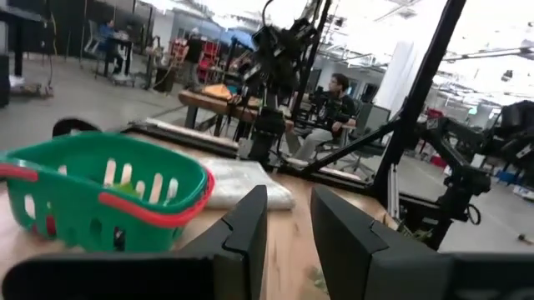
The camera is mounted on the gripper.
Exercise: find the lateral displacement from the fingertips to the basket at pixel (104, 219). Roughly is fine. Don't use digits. left nineteen centimetres
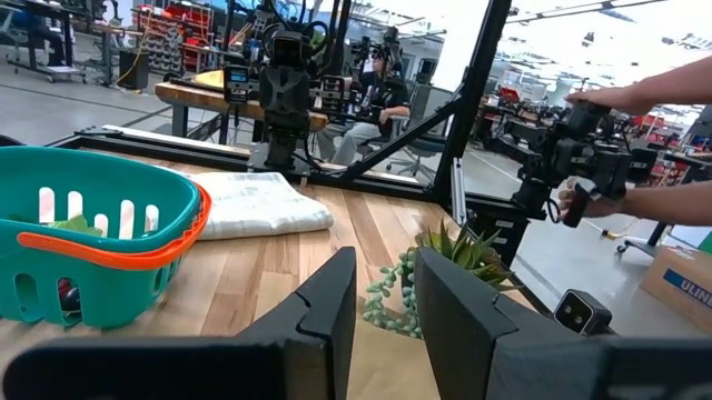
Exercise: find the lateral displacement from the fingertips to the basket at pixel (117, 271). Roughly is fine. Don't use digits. left nineteen centimetres
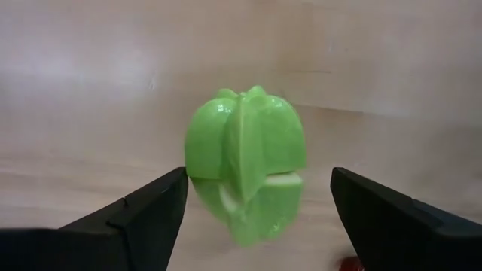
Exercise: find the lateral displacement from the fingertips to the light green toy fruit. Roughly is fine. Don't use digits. left one centimetre
